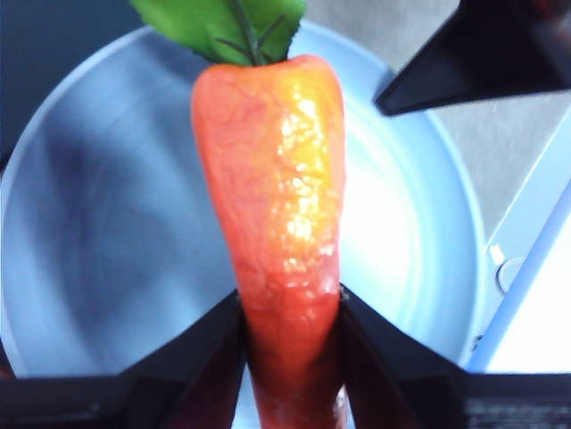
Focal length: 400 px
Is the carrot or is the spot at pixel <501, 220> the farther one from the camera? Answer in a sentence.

Between the carrot and the spot at pixel <501, 220>, the more distant from the lens is the spot at pixel <501, 220>.

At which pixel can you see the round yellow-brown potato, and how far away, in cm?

This image doesn't seem to have a round yellow-brown potato in it.

